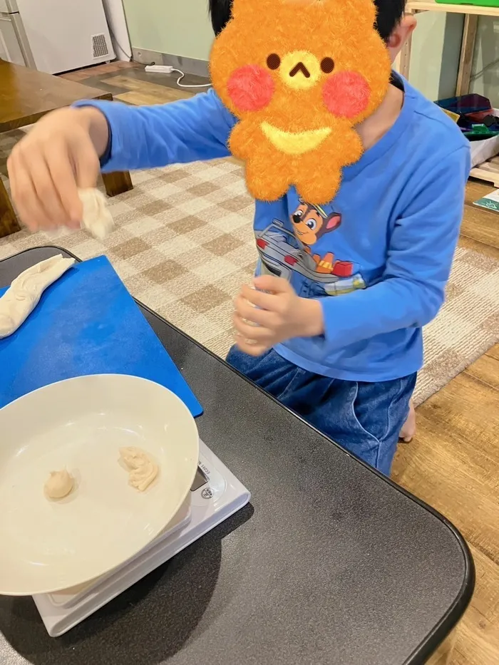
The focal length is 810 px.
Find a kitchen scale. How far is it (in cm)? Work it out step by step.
Location: (172, 540)
Opposite edges: (48, 630), (237, 478)
Size in pixels = √((237 − 48)² + (630 − 478)²) = 243 px
Physical size ≈ 21.0 cm
Distance = focal length × physical size ÷ size in pixels = 810 × 21.0 ÷ 243 = 70.0 cm
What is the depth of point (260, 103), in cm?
71.6
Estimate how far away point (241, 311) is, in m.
0.708
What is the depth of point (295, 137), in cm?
71.3
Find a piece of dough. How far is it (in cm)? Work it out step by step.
Location: (95, 213)
Opposite edges: (88, 189), (103, 239)
Size in pixels = √((103 − 88)² + (239 − 189)²) = 52 px
Physical size ≈ 4.6 cm
Distance = focal length × physical size ÷ size in pixels = 810 × 4.6 ÷ 52 = 71.7 cm
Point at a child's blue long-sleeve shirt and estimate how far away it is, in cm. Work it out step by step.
Location: (344, 235)
Opposite edges: (93, 104), (441, 292)
Size in pixels = √((441 − 93)² + (292 − 104)²) = 396 px
Physical size ≈ 41.9 cm
Distance = focal length × physical size ÷ size in pixels = 810 × 41.9 ÷ 396 = 85.7 cm
